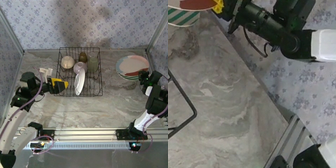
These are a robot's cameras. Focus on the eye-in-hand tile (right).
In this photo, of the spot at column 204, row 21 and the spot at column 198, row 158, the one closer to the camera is the spot at column 198, row 158.
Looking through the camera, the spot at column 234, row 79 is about 28.5 inches away.
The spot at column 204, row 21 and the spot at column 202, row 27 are 1.5 inches apart.
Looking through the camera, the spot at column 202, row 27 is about 28.7 inches away.
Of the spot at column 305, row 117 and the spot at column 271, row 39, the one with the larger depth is the spot at column 305, row 117.
